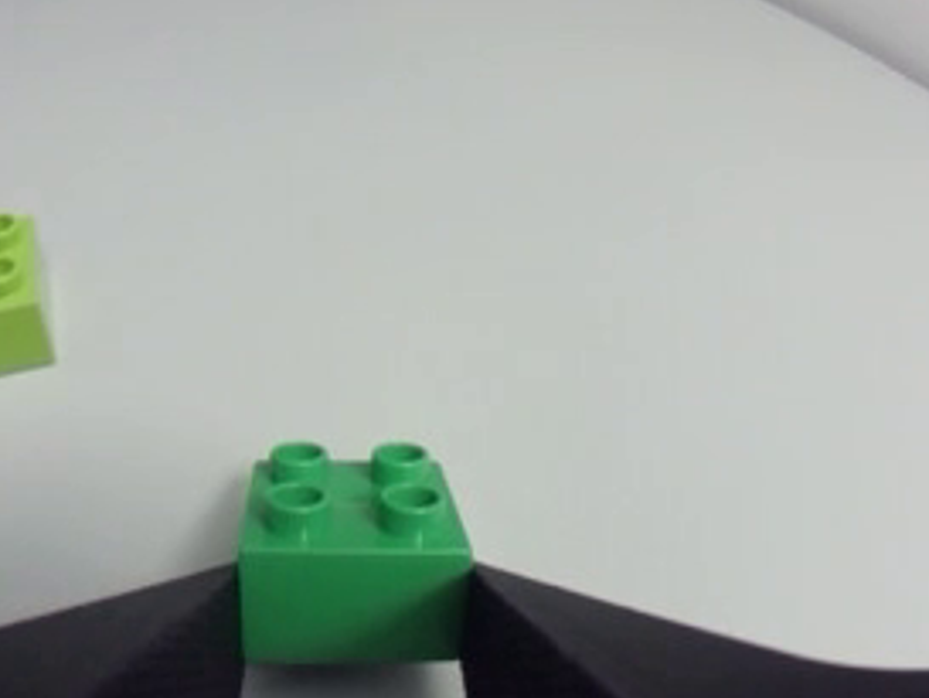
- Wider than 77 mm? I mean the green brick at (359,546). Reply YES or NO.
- NO.
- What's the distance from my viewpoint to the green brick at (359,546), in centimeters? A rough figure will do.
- Close to 10 cm.
